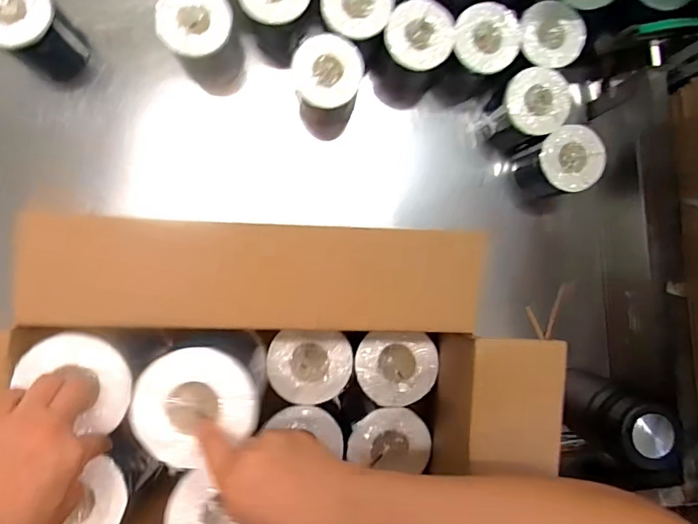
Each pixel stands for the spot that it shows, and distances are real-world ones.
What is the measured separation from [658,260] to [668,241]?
2.8 cm

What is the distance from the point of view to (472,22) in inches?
25.64

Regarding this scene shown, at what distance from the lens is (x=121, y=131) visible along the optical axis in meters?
0.795

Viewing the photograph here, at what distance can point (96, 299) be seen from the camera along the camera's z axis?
1.401 ft

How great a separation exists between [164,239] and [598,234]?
66.2 cm

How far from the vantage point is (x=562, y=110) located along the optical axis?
664 millimetres

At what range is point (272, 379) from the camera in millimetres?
540

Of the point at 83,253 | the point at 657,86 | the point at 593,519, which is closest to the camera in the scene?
the point at 593,519

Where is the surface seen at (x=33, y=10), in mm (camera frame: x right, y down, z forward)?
(-389, -310, 623)

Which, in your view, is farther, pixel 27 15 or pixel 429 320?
pixel 27 15

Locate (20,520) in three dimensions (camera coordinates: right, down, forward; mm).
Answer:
(-214, 168, 328)

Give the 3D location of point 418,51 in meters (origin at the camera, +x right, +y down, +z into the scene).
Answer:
(0.095, -0.282, 0.649)

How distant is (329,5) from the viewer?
25.15 inches

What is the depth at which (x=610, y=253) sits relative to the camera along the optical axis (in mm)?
749

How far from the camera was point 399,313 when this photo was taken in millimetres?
448

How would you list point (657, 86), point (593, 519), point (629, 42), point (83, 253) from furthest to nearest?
point (629, 42)
point (657, 86)
point (83, 253)
point (593, 519)

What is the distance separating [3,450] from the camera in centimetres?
33.7

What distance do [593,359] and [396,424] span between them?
0.451 m

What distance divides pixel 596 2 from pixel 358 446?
0.652 meters

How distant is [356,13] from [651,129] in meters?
0.421

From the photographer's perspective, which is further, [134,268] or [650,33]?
[650,33]

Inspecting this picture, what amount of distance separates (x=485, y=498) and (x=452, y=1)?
0.704 m

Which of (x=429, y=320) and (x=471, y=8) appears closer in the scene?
(x=429, y=320)
